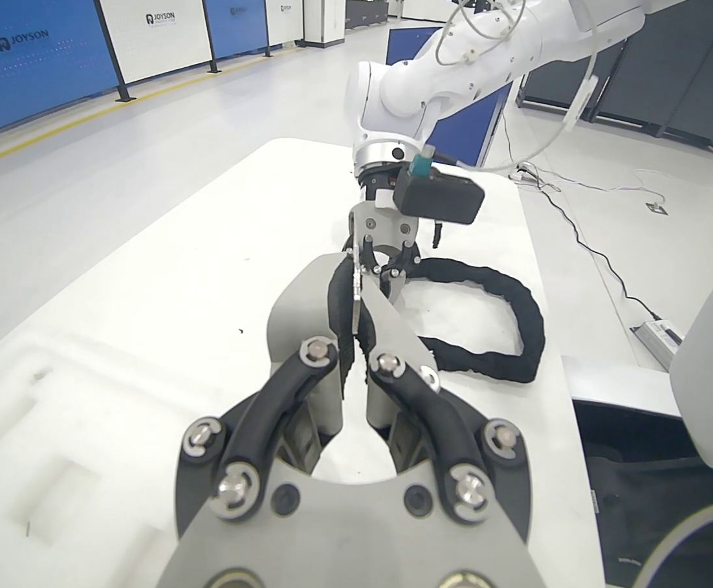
How far is the spot at (220, 363) from me, looking through this camera, in mm? Tell me briefly. Looks like 315 mm.
Would you say the key at (355, 285) is behind the spot at (380, 387), depth-wise, from the camera's view? Yes
Looking at this photo, what's the depth of the spot at (532, 428), in mm? Tell me briefly. Close to 293 mm.
Compute the depth of the spot at (251, 112) in camera coordinates. Answer in mm. Tell me briefly. Depth: 2652 mm.
